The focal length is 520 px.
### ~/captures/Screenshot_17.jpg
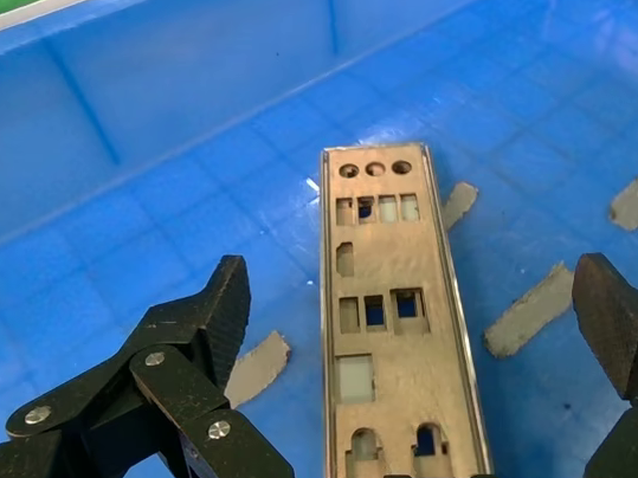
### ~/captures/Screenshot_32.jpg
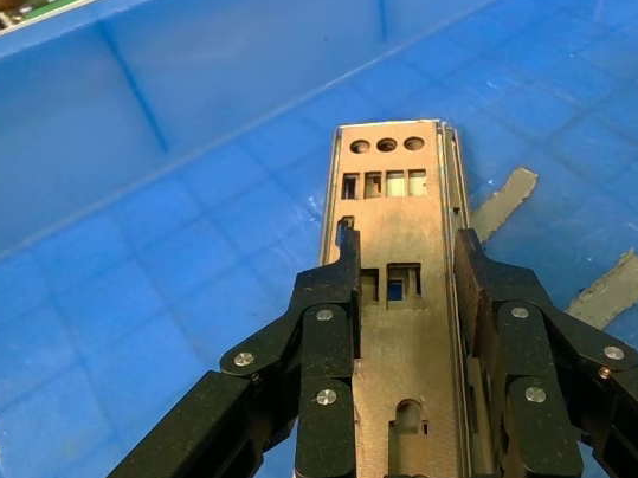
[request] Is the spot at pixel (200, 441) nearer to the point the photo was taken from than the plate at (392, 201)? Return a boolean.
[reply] True
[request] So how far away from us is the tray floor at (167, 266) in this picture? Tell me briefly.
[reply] Approximately 206 mm.
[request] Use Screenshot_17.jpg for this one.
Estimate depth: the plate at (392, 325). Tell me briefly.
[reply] Looks like 170 mm.
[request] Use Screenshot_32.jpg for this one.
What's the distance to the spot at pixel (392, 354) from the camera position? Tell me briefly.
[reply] The spot at pixel (392, 354) sits about 155 mm away.
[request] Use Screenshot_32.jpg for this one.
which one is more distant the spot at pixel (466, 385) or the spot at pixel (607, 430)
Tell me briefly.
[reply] The spot at pixel (466, 385) is the more distant one.
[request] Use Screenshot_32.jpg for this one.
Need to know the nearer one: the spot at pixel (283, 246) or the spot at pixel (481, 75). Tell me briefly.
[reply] It looks like the spot at pixel (283, 246) is nearer.
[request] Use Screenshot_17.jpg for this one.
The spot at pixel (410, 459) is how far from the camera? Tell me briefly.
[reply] 144 mm.
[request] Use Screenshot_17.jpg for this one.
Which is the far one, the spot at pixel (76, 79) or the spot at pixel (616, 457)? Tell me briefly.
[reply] The spot at pixel (76, 79) is deeper.
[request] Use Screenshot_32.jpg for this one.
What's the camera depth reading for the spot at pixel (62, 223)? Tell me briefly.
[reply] About 227 mm from the camera.
